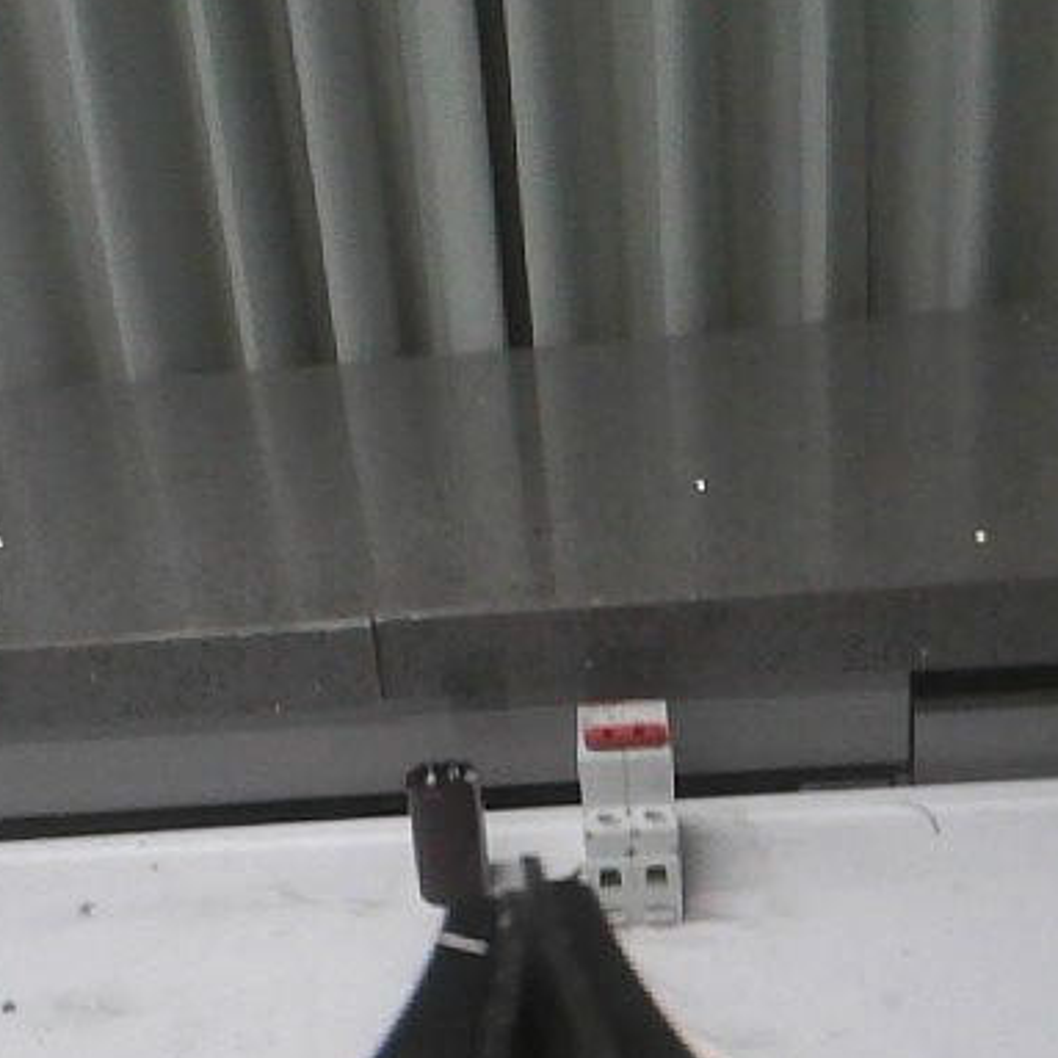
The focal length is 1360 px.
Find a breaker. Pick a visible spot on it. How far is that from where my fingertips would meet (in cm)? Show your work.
Where the fingertips would meet: pixel (537, 993), depth ≈ 11.7 cm
Breaker: pixel (625, 736), depth ≈ 51.3 cm
Ahead = object depth - fingertip depth = 51.3 - 11.7 = 39.6 cm
Right of the fingertips ≈ 4.3 cm
Down from the fingertips ≈ 1.2 cm
Distance = √(ahead² + right² + down²) = √(39.6² + 4.3² + 1.2²) = 39.9 cm
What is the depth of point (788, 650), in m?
0.570
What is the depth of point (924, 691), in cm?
58.6
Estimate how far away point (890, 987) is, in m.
0.473
